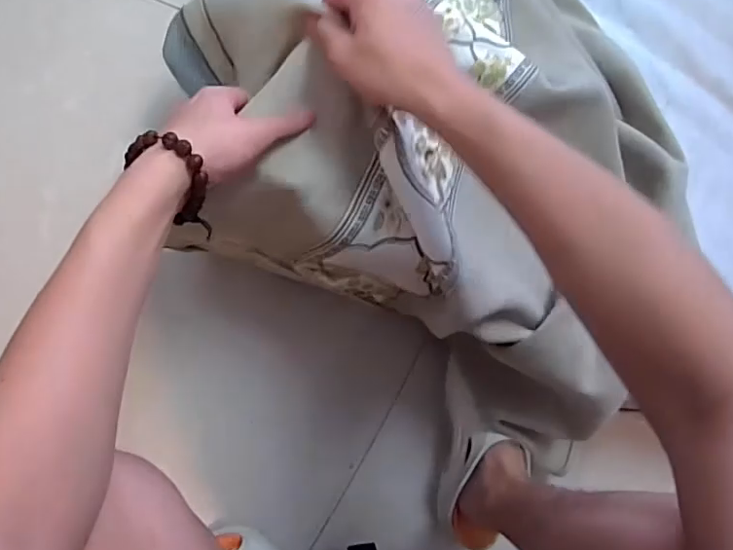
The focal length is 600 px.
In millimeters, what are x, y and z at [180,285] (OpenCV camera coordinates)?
(-218, 15, 683)

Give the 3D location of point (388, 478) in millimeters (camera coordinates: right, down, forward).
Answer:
(34, 261, 737)

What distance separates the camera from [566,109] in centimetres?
51.9

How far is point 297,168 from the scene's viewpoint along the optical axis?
45.3cm

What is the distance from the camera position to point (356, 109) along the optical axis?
0.45 meters

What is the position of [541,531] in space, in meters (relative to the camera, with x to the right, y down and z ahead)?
(0.168, 0.239, 0.505)

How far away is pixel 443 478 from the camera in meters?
0.73

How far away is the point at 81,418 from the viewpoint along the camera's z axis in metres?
0.28

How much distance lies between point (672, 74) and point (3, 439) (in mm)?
843

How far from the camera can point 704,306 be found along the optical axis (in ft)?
0.84

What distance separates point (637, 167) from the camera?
1.778ft

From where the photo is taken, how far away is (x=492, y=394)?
0.64m

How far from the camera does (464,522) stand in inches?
26.70
